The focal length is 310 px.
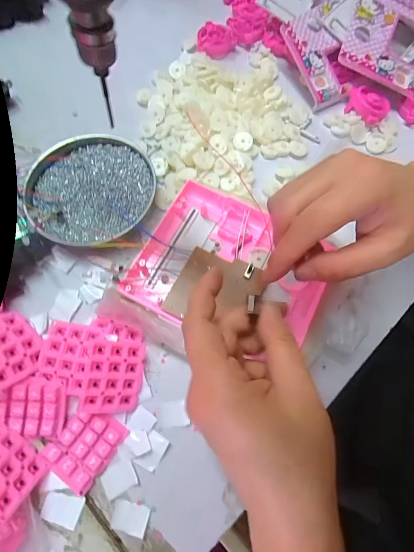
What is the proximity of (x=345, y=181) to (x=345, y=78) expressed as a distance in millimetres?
310

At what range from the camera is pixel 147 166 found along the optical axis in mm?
337

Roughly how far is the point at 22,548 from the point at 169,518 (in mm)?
108

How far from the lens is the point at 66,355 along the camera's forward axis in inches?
10.49

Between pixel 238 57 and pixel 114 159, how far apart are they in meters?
0.242

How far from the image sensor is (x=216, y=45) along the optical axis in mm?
417

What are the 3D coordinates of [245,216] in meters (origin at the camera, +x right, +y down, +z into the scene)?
(0.038, -0.058, 0.301)

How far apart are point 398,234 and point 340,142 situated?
0.246 metres

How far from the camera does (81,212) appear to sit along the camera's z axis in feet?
1.089

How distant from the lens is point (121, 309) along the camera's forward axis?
0.931 feet

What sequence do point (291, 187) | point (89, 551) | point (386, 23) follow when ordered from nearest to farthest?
point (291, 187) < point (89, 551) < point (386, 23)

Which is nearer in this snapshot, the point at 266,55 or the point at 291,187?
the point at 291,187

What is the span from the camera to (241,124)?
0.371 metres

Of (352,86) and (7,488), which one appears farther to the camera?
(352,86)

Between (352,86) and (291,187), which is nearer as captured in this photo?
(291,187)

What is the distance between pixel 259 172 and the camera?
0.364 metres

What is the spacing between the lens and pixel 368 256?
187mm

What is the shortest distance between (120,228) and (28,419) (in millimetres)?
193

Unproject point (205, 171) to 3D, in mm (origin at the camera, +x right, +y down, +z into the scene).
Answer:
(-2, -121, 353)

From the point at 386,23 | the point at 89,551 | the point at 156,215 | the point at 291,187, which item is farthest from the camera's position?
the point at 386,23

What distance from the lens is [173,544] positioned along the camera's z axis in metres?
0.243

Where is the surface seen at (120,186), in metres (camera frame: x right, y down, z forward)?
(-0.095, -0.098, 0.334)

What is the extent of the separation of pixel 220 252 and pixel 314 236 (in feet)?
0.425
